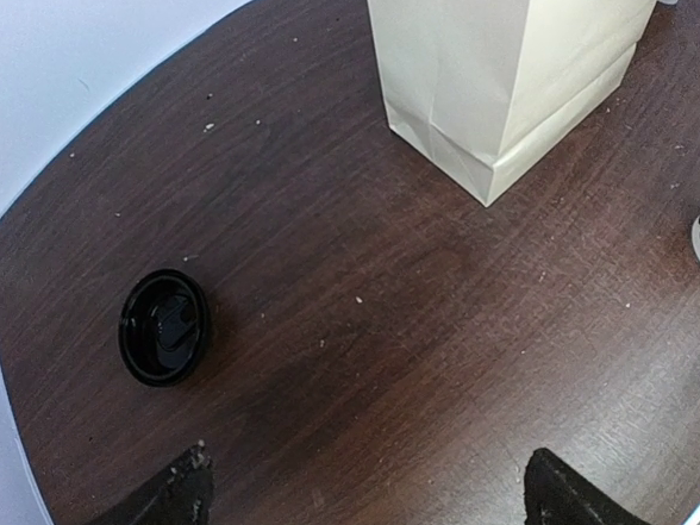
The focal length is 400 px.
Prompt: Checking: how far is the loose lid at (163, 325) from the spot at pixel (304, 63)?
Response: The distance is about 28.6 cm.

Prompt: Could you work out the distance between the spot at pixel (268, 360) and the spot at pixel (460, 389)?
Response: Just about 13.3 cm.

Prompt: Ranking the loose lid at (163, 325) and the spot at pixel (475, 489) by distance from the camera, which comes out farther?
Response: the loose lid at (163, 325)

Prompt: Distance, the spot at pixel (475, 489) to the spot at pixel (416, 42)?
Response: Roughly 27.6 cm.

